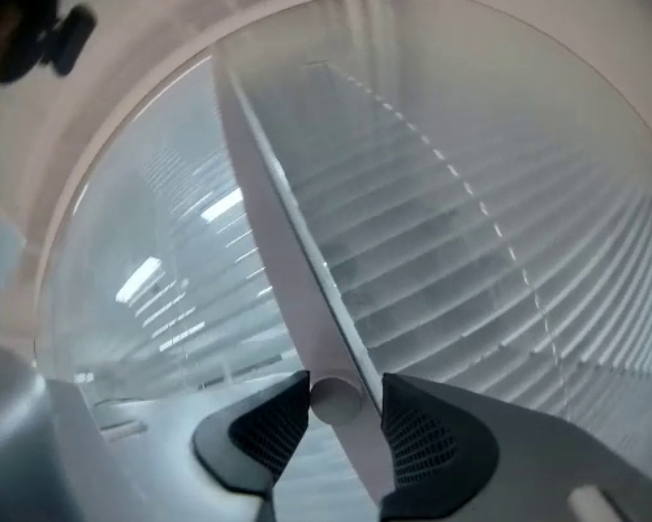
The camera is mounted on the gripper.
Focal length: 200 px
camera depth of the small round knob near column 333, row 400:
9 cm
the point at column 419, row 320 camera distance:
13 cm
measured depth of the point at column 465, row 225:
14 cm
